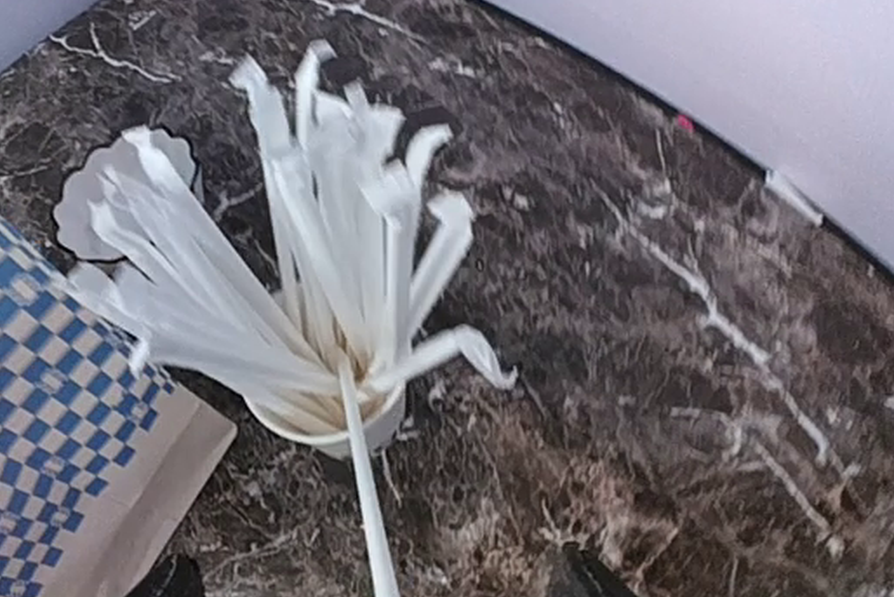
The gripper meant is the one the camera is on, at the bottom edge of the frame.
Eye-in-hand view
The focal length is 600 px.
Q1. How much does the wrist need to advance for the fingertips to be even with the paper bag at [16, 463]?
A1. 10.4 centimeters

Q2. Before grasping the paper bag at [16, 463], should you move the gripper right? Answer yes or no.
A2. No

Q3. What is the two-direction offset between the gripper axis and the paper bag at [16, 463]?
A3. Left 16.1 centimeters, then down 8.1 centimeters

